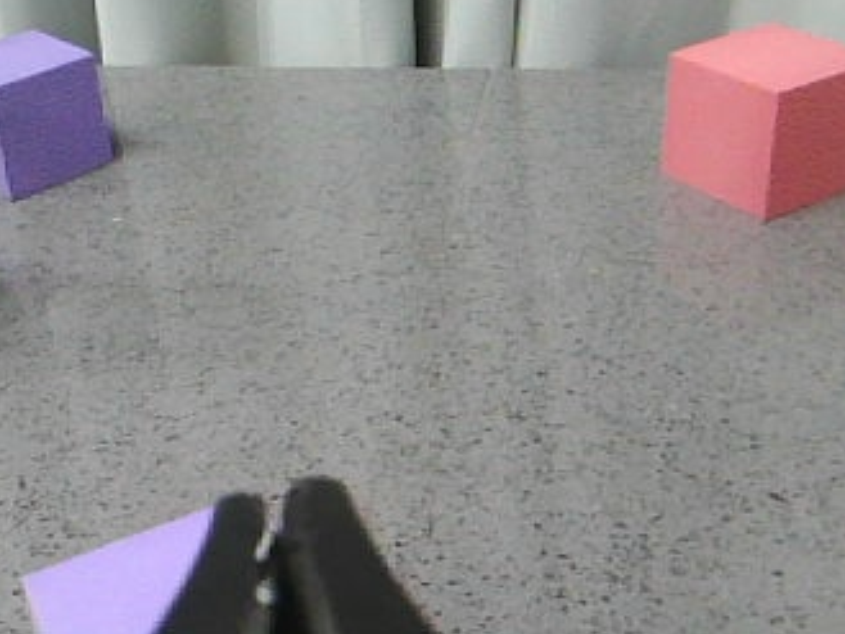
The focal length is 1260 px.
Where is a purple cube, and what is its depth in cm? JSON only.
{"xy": [24, 93], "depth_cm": 60.5}
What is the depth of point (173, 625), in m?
0.088
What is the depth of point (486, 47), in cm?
72.4
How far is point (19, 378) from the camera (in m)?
0.484
